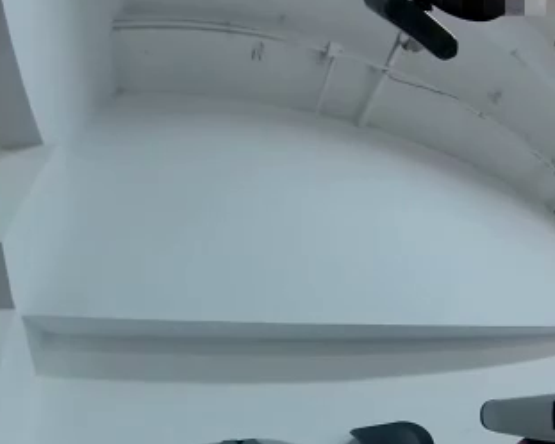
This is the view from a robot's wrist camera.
Estimate the distance between the camera and point (211, 177).
It's roughly 119.7 cm from the lens.
Is distance camera to point (377, 164) smaller than 90 cm?
Nope
With point (95, 113) as zero, what's the depth of point (298, 116)?
Depth difference is 53.5 cm.
quick q: point (22, 100) under 60 cm from the cam?
Nope
distance camera point (397, 255)
Point (397, 255) sits about 116.2 cm away.
Find the real distance, not the image one, between point (211, 177) and point (377, 164).
Best guess: 105.6 cm.
What distance is point (216, 186) from the camera at?
116.1 cm or so.
distance from point (95, 113) to point (22, 100)?
About 68.3 cm.
